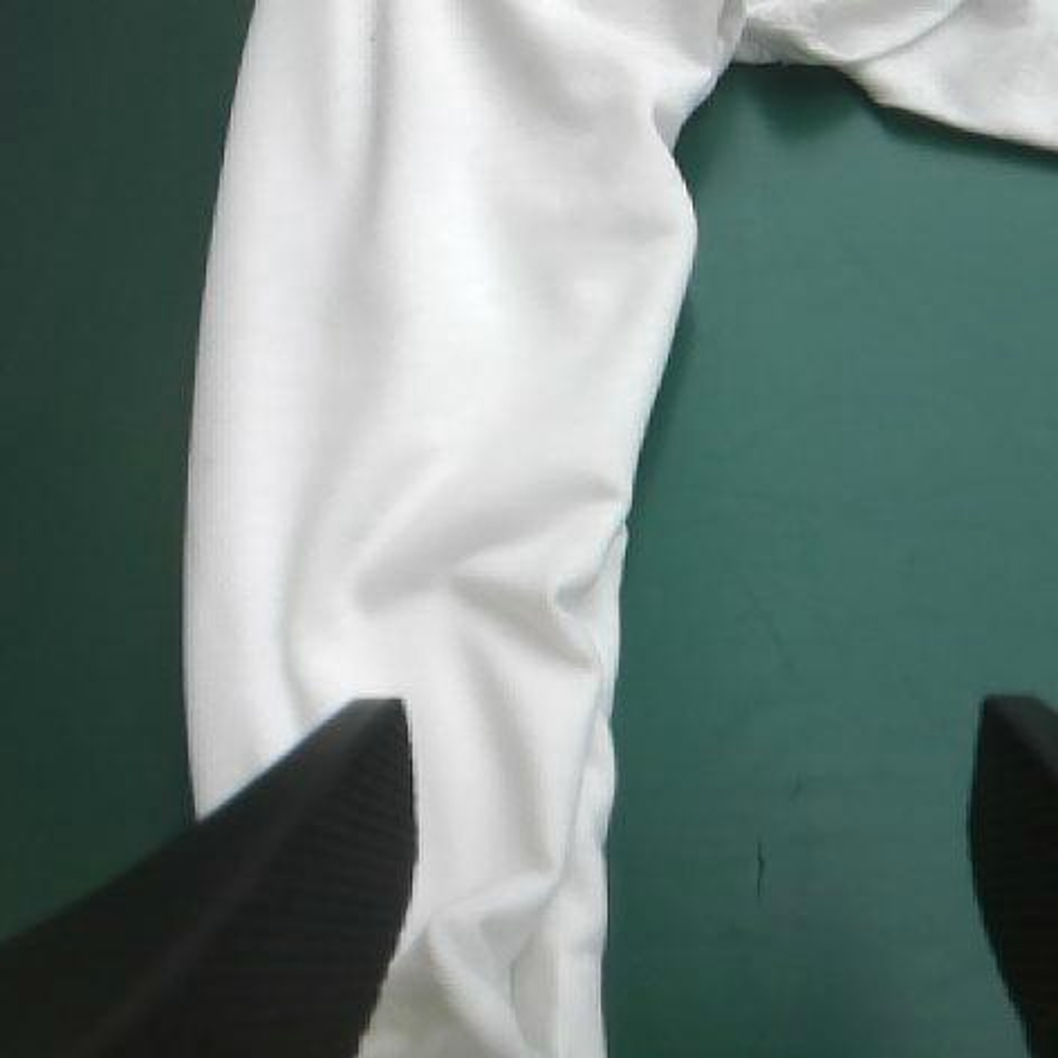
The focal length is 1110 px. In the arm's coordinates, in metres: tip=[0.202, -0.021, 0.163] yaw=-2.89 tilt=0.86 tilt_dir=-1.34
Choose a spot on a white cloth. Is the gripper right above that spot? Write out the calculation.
White cloth: at (453, 247)
Where the gripper would land: (694, 895)
Offset right in the picture ≈ -0.053 m
Offset up in the picture ≈ 0.144 m
Picture right, in the arm's axes = (cos(yaw), sin(yaw)) = (cos(-2.89), sin(-2.89)) = (-0.969, -0.249)
Picture up, in the arm's axes = (-sin(yaw), cos(yaw)) = (0.249, -0.969)
Move = offset right · picture right + offset up · picture up = -0.053 · (-0.969, -0.249) + 0.144 · (0.249, -0.969) = (0.087, -0.126) m
New position = tip + move = (0.202, -0.021) + (0.087, -0.126) = (0.289, -0.147) m
Distance to move = √(0.087² + (-0.126)²) = 0.153 m
Lined up (within 0.02 m)? 0.153 ≥ 0.02, so no
